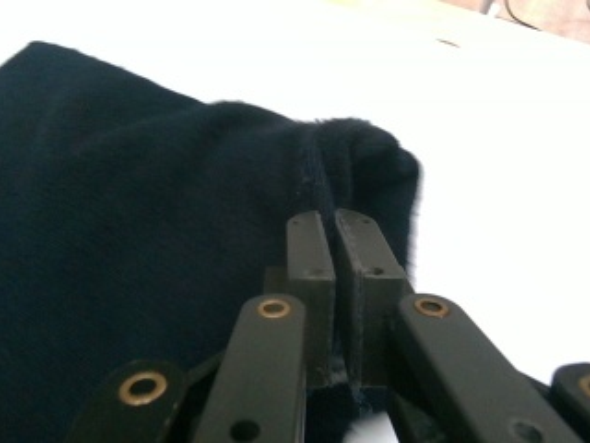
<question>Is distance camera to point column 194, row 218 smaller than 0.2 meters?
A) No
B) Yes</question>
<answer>B) Yes</answer>
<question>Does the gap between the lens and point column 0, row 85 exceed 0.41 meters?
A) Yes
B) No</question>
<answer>B) No</answer>
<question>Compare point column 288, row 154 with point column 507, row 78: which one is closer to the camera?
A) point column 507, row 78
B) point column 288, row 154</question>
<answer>B) point column 288, row 154</answer>
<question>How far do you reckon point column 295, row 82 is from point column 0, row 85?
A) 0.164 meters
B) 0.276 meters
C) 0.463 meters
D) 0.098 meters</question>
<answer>A) 0.164 meters</answer>
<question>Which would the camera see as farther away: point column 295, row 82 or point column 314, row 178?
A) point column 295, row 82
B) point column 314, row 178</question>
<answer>A) point column 295, row 82</answer>
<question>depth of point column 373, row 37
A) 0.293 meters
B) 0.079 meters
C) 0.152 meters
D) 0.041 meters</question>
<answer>A) 0.293 meters</answer>
